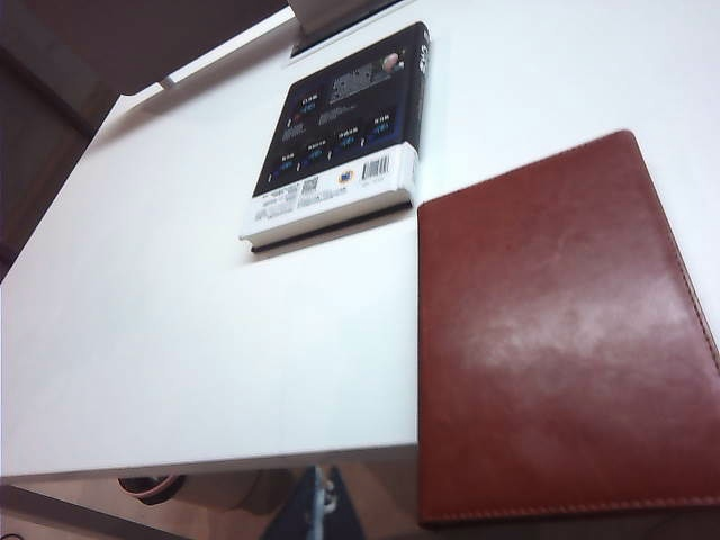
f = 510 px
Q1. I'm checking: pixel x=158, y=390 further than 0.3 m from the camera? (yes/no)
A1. Yes

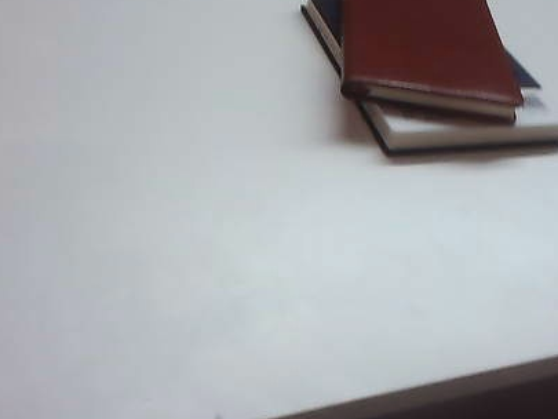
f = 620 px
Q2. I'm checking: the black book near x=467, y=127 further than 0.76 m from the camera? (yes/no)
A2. No

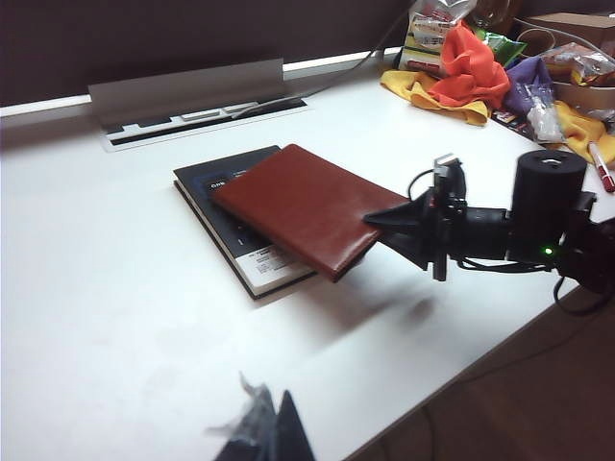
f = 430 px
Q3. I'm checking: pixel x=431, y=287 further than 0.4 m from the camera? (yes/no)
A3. Yes

